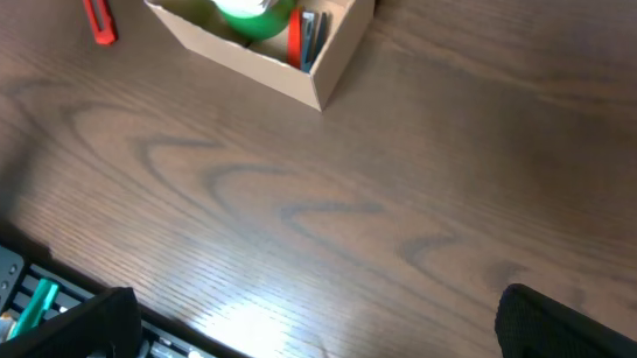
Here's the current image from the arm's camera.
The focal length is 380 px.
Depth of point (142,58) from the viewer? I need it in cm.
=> The depth is 46.9 cm.
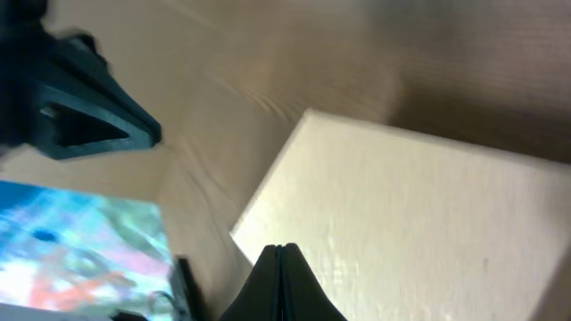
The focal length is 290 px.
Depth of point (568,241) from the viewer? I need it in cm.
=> The depth is 11.2 cm.
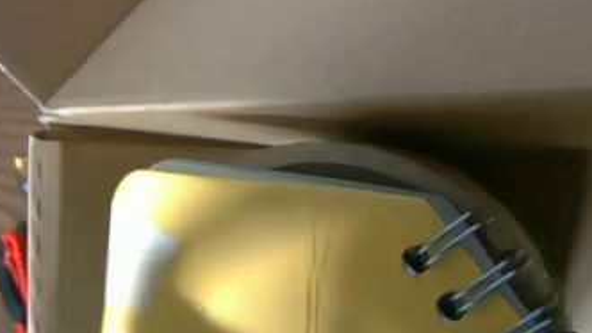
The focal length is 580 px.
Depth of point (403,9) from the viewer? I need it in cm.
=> The depth is 10.6 cm.
